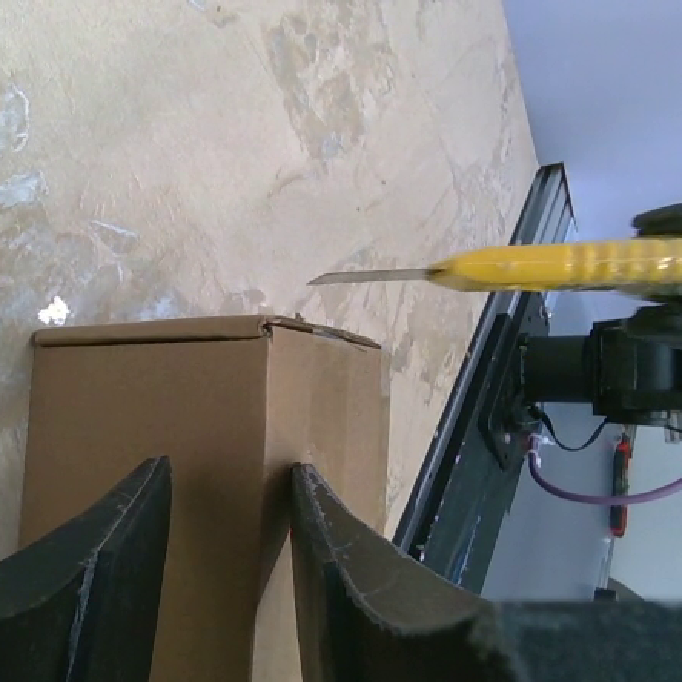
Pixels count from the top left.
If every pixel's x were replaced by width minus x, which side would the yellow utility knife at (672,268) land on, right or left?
left
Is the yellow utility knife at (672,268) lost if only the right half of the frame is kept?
no
